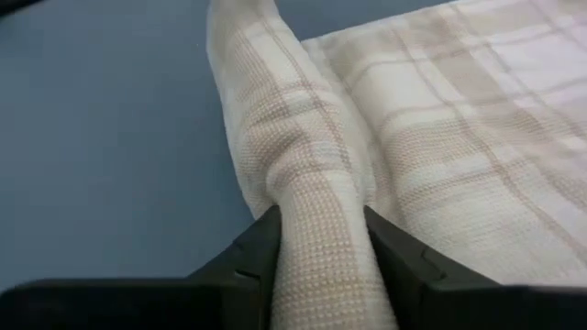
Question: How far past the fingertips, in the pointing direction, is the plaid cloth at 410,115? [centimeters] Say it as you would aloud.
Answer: seven centimetres

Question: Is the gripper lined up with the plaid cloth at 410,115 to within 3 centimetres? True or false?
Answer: false

